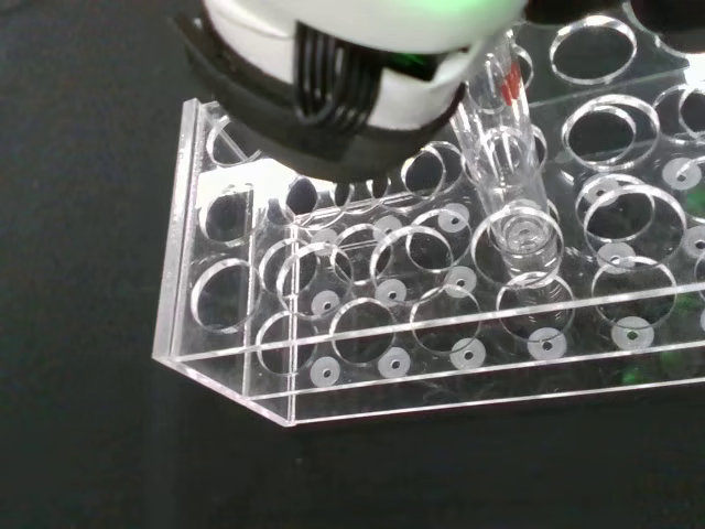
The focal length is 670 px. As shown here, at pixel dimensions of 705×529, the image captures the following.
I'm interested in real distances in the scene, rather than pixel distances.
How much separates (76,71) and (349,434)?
0.821ft

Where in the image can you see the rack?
(441, 331)

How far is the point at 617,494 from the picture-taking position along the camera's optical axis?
0.185 m

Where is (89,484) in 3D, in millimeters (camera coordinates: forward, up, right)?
(242, -78, -95)

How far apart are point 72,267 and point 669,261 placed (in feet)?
0.766

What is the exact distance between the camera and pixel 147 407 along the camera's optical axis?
9.79 inches

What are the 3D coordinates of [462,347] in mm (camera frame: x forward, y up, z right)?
(215, -26, 34)

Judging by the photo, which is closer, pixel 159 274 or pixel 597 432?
pixel 597 432

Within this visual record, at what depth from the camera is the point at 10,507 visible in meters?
0.249

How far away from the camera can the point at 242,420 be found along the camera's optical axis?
23.3 cm

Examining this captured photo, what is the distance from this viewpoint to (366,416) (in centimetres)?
21.8

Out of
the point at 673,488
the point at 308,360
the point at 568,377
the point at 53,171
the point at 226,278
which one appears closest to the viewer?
the point at 673,488

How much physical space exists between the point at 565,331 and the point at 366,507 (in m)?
0.081

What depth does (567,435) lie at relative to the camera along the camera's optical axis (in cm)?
19.5

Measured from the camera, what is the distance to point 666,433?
0.187m

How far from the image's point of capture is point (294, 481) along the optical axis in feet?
0.713

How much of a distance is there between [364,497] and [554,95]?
0.155 metres

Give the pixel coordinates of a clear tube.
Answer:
(509, 165)

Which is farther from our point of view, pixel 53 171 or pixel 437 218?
pixel 53 171
